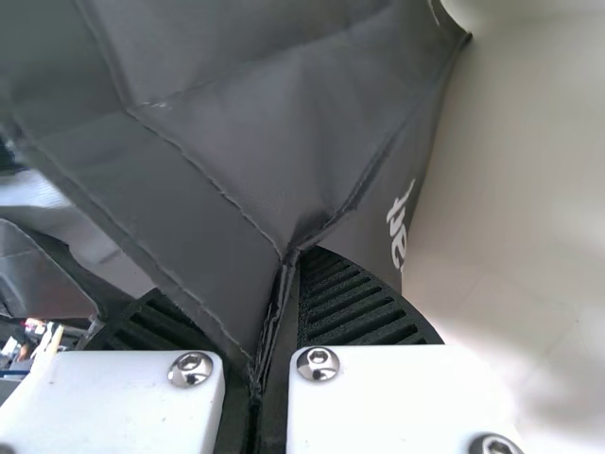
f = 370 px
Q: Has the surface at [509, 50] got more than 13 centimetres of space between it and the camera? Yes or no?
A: yes
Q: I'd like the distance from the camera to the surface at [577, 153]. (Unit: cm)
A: approx. 24.3 centimetres
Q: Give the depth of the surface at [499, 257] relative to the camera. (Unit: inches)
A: approx. 10.1 inches
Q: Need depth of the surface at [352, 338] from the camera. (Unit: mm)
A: approx. 79 millimetres
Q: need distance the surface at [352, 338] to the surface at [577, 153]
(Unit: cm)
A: approx. 24.8 centimetres
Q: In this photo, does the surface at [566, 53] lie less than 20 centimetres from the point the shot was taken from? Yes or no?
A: no
